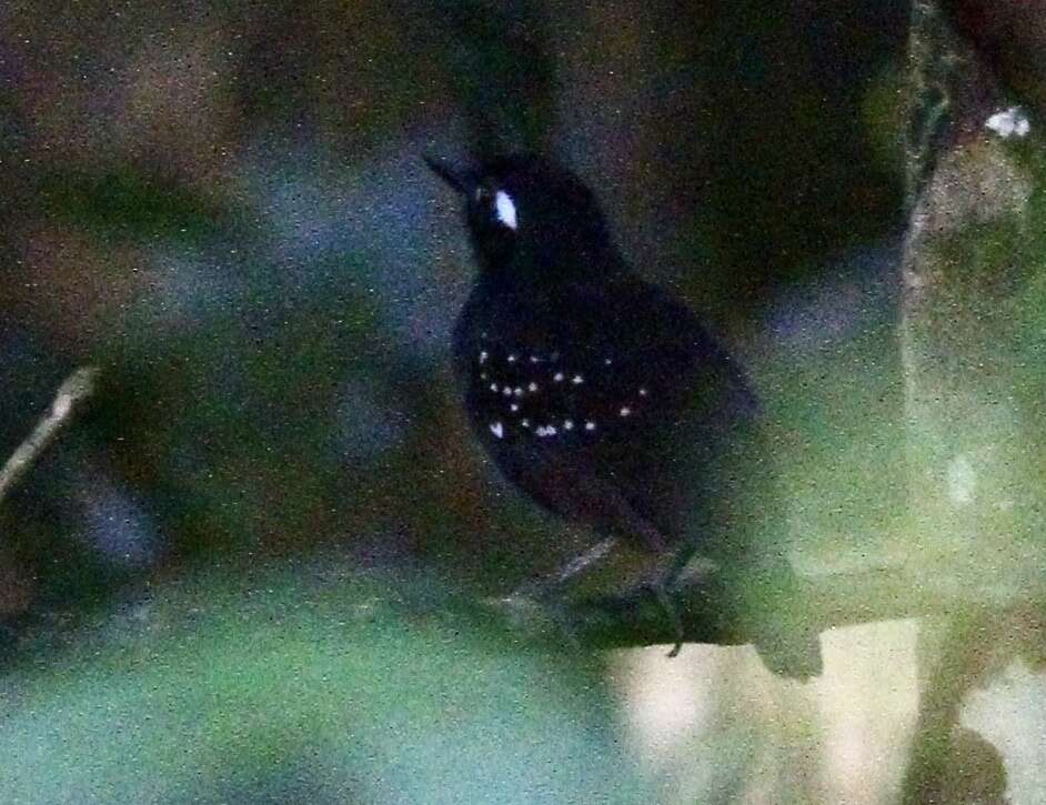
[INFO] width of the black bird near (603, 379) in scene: 6.2 cm
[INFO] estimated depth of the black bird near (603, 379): 44.3 cm
